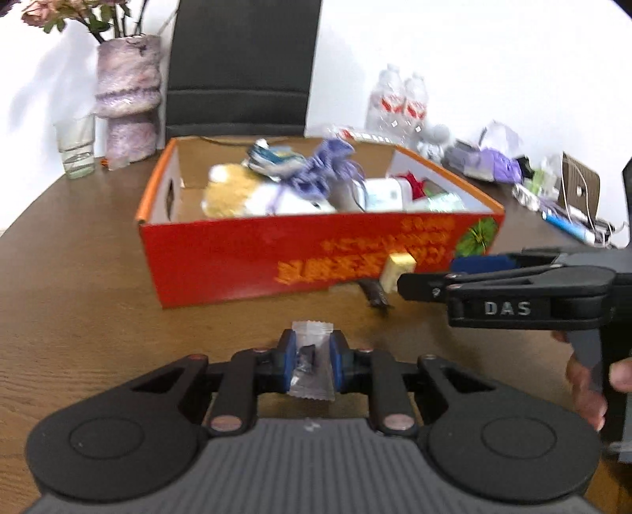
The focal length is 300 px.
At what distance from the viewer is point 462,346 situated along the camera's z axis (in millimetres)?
205

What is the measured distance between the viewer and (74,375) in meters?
0.135

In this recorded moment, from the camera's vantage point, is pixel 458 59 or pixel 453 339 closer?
pixel 453 339

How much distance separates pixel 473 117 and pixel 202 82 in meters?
0.715

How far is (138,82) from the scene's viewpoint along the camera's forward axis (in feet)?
1.203

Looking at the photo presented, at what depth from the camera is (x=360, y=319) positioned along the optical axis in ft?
0.716

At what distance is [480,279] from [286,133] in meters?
0.464

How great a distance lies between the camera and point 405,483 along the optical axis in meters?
0.041

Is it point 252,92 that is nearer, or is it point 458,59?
point 252,92

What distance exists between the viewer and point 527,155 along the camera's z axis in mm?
810

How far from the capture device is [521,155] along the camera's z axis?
0.807m

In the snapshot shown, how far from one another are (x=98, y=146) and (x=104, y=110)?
0.141 metres

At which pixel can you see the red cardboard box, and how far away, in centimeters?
[237,257], 18.9 centimeters

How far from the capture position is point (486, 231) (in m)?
0.265

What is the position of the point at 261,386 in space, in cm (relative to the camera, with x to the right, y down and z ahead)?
(-1.8, 4.1, 9.3)

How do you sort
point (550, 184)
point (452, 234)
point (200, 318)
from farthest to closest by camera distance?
point (550, 184), point (452, 234), point (200, 318)

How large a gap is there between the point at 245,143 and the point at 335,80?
35.7cm

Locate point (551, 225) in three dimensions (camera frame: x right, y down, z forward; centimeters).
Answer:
(54.3, -8.9, 51.2)

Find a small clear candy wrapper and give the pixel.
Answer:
[311, 364]
